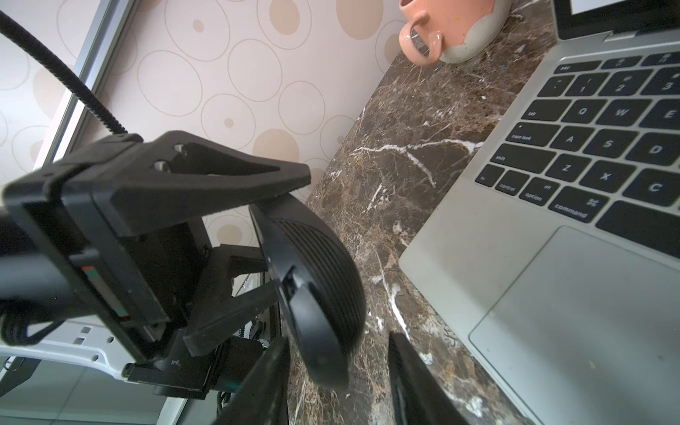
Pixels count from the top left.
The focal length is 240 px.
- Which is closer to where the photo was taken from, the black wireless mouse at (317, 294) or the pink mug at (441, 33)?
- The black wireless mouse.
